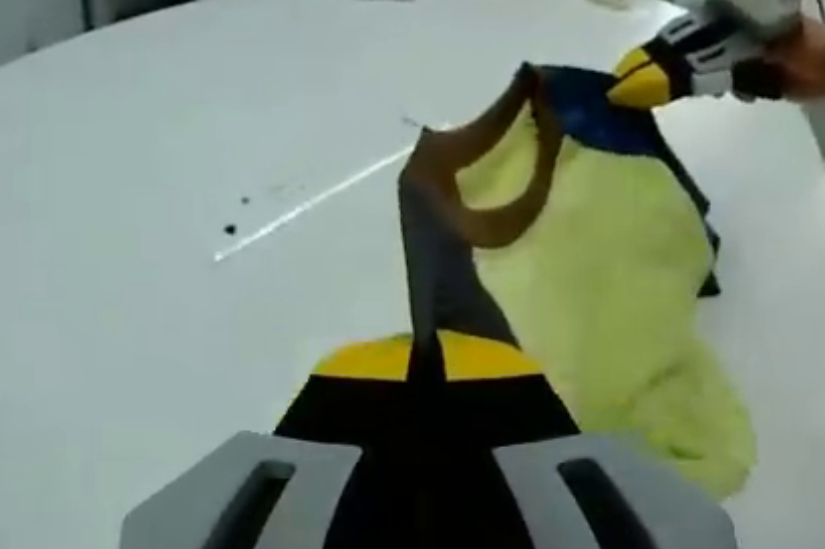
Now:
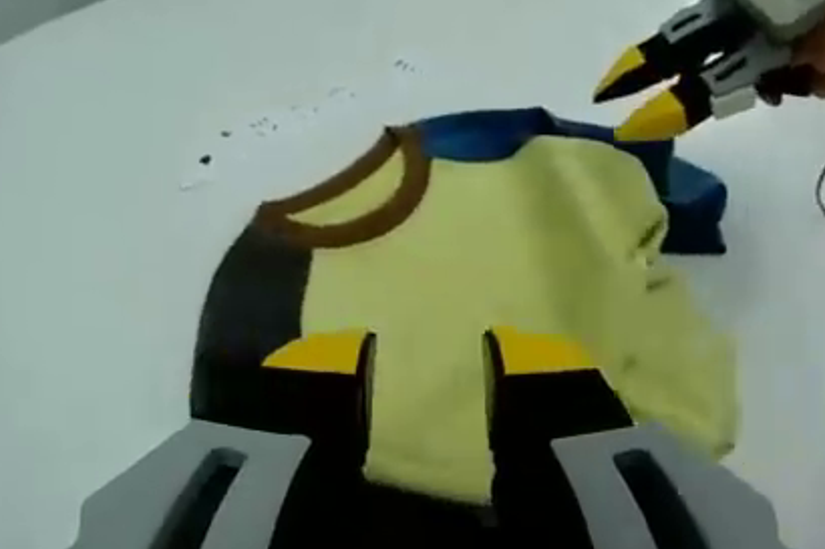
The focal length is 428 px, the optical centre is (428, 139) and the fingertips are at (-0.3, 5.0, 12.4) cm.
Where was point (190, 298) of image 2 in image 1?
[235, 368]
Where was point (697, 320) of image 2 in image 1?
[704, 360]
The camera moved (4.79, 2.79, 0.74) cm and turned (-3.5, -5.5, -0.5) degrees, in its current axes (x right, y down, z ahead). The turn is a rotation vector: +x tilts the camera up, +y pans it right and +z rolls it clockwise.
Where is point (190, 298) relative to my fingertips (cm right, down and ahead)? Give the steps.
Same point in image 1: (235, 368)
Lens distortion: too large to triangulate
Depth ≈ 20.8 cm
Right of the camera ≈ -13.9 cm
Down from the camera ≈ 9.2 cm
From the fingertips = (right, down, depth) - fingertips = (-13.9, 9.2, 20.8) - (-0.3, 5.0, 12.4) = (-13.6, 4.2, 8.4) cm
If I closed now, would that point be between the fingertips? no
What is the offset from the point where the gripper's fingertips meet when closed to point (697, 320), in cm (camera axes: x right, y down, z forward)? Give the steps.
Same point in image 1: (704, 360)
Lens distortion: too large to triangulate
Depth ≈ 19.2 cm
Right of the camera ≈ 15.2 cm
Down from the camera ≈ 10.3 cm
From the fingertips = (right, down, depth) - fingertips = (15.2, 10.3, 19.2) - (-0.3, 5.0, 12.4) = (15.5, 5.3, 6.8) cm
If I closed now, would that point be between the fingertips? no
